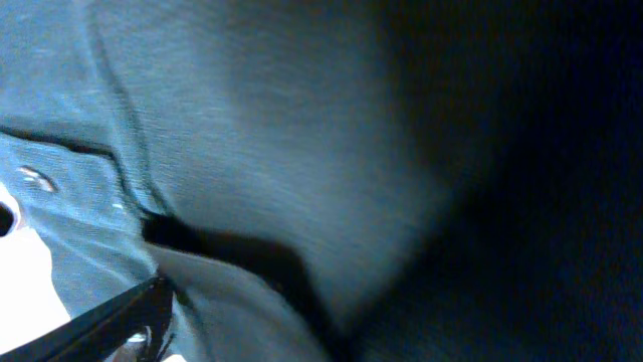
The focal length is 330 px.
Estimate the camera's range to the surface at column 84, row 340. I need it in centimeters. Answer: 6.2 centimeters.
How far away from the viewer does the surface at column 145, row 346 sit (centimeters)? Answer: 8.4 centimeters.
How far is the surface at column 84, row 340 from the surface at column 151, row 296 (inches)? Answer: 0.9 inches.
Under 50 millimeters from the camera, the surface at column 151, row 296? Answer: Nope.
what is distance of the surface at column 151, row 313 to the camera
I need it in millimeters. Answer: 85 millimeters.
